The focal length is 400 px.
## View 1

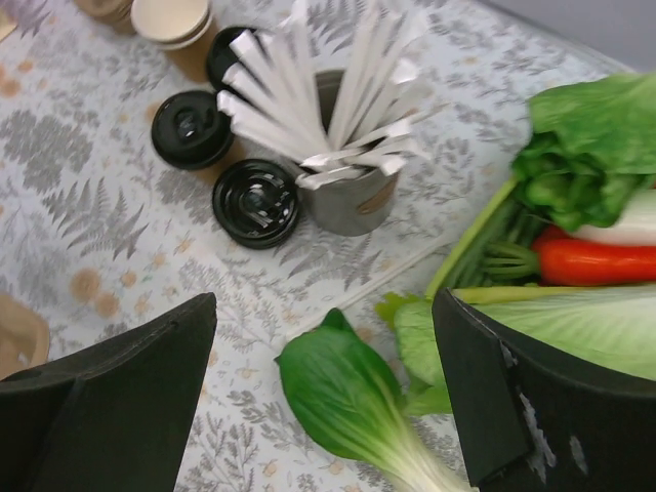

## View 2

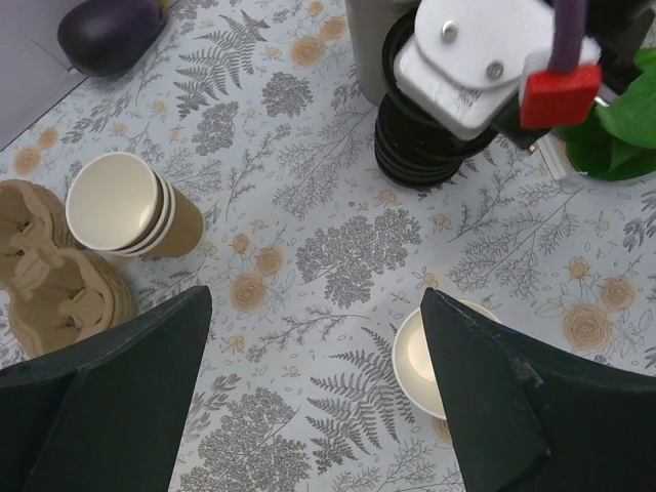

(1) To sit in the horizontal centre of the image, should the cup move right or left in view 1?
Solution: right
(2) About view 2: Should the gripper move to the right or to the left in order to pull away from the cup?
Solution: right
